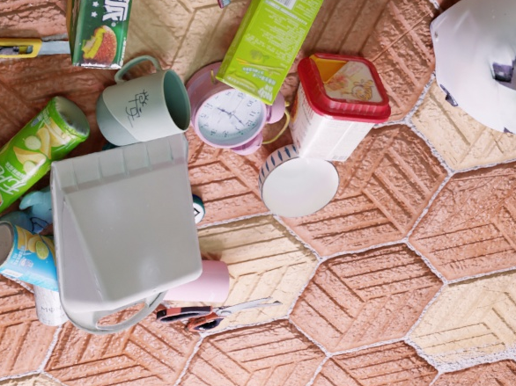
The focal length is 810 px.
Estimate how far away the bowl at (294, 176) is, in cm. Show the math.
Edges: (258, 180), (339, 180)
Physical size across the line of sight ≈ 11.8 cm
Size in the image = 339 - 258 = 81 px
Depth = focal length * physical size / size in the image = 810 * 11.8 / 81 = 118.0 cm
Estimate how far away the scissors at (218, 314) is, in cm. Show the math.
Edges: (155, 316), (280, 303)
Physical size across the line of sight ≈ 20.4 cm
Size in the image = sqrt((280 - 155)^2 + (316 - 303)^2) = 126 px
Depth = focal length * physical size / size in the image = 810 * 20.4 / 126 = 131.1 cm
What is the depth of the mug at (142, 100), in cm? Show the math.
Edges: (96, 105), (190, 105)
Physical size across the line of sight ≈ 12.5 cm
Size in the image = 190 - 96 = 94 px
Depth = focal length * physical size / size in the image = 810 * 12.5 / 94 = 107.7 cm
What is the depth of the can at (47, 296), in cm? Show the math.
Edges: (41, 236), (58, 326)
Physical size across the line of sight ≈ 14.2 cm
Size in the image = sqrt((58 - 41)^2 + (326 - 236)^2) = 92 px
Depth = focal length * physical size / size in the image = 810 * 14.2 / 92 = 125.0 cm
